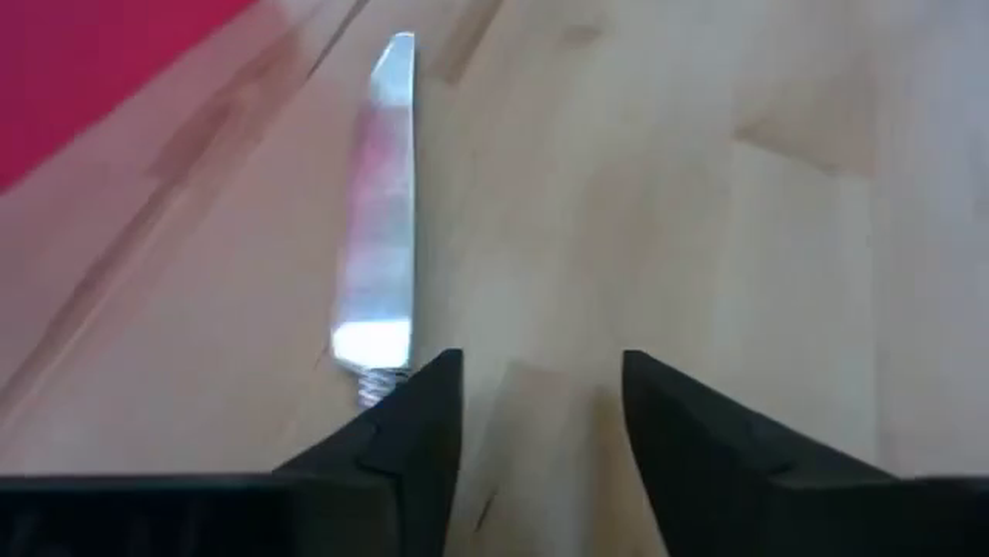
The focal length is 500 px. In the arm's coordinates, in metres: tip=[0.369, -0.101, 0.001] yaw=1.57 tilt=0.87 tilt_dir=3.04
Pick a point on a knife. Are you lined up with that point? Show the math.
Knife: at (379, 232)
Spot straight below the gripper: (537, 383)
Error right in the picture ≈ -0.040 m
Error up in the picture ≈ 0.038 m
Picture right, in the arm's axes = (cos(yaw), sin(yaw)) = (cos(1.57), sin(1.57)) = (0.001, 1.000)
Picture up, in the arm's axes = (-sin(yaw), cos(yaw)) = (-1.000, 0.001)
Move = error right × picture right + error up × picture up = -0.040 × (0.001, 1.000) + 0.038 × (-1.000, 0.001) = (-0.038, -0.040) m
Target = tip + move = (0.369, -0.101) + (-0.038, -0.040) = (0.331, -0.141) m
Distance to move = √((-0.038)² + (-0.040)²) = 0.055 m
Lined up (within 0.02 m)? 0.055 ≥ 0.02, so no
